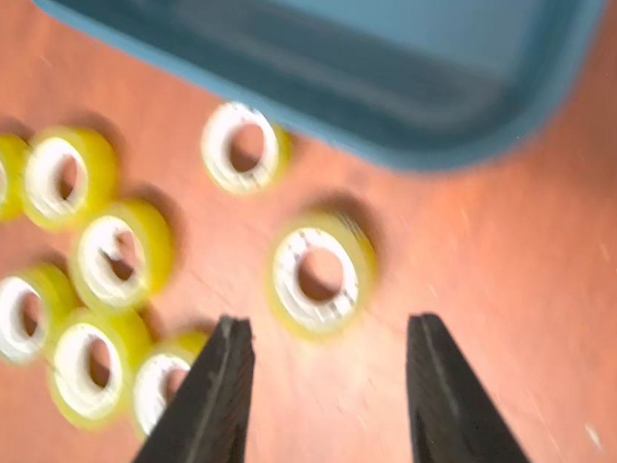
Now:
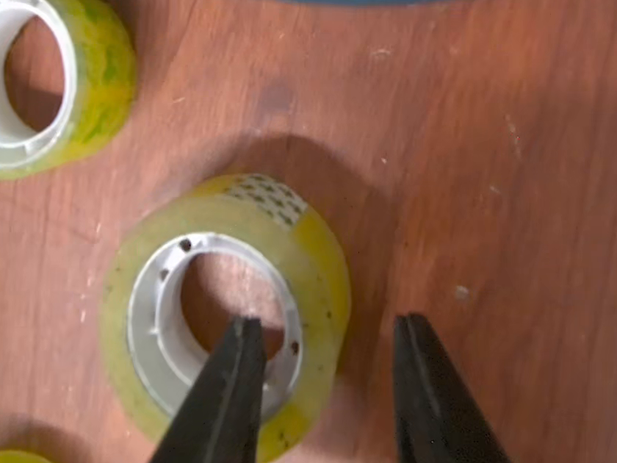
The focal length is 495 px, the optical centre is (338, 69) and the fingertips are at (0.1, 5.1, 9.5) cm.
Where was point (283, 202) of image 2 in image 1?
[354, 228]
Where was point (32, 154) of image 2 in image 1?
[242, 183]
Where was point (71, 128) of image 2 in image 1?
[265, 176]
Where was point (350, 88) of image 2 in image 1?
[390, 185]
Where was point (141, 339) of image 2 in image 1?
[281, 279]
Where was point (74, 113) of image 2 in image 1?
[268, 169]
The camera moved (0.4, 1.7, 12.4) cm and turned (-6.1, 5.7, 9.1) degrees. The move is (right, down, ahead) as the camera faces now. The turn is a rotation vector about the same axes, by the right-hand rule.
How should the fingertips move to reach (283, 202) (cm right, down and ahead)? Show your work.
Same point in image 1: (354, 228)
Lens distortion: small, but non-square pixels can throw off triangulation
Depth ≈ 9.9 cm
Right of the camera ≈ -1.1 cm
Down from the camera ≈ 2.5 cm
Offset = (right, down, depth) - fingertips = (-1.1, 2.5, 9.9) - (0.1, 5.1, 9.5) = (-1.2, -2.6, 0.4) cm
Between the fingers? no
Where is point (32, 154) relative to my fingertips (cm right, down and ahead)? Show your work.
Same point in image 1: (242, 183)
Lens distortion: small
With the camera's turn undone = (242, 183) rotated by (6.1, -5.7, -9.1) degrees = (208, 148)
Parallax in x = 208 - 32 = 176 px
Pixels from centre = 208 - 338 = -130 px
Depth = (focal length * move right - pixels from centre * move ahead) / parallax = (495 * 0.4 - (-130) * 12.4) / 176 = (198 - (-1612)) / 176 = 1810 / 176 = 10.3 cm
Right of the camera = (x - centre x) * depth / focal length = (32 - 338) * 10.3 / 495 = -6.4 cm
Down from the camera = (y - centre y) * depth / focal length = (154 - 69) * 10.3 / 495 = 1.8 cm
Offset = (right, down, depth) - fingertips = (-6.4, 1.8, 10.3) - (0.1, 5.1, 9.5) = (-6.5, -3.3, 0.8) cm
Between the fingers? no
